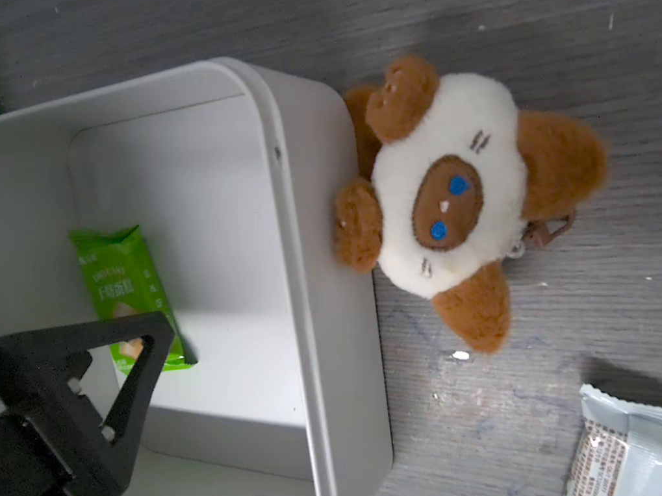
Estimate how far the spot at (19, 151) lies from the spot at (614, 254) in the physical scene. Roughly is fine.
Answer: The estimated distance from the spot at (19, 151) to the spot at (614, 254) is 28 cm.
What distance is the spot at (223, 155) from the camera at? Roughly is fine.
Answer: The estimated depth of the spot at (223, 155) from the camera is 23 cm.
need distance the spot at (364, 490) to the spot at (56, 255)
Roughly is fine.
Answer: The vector from the spot at (364, 490) to the spot at (56, 255) has a length of 20 cm.
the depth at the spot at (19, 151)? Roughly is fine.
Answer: The depth of the spot at (19, 151) is 25 cm.
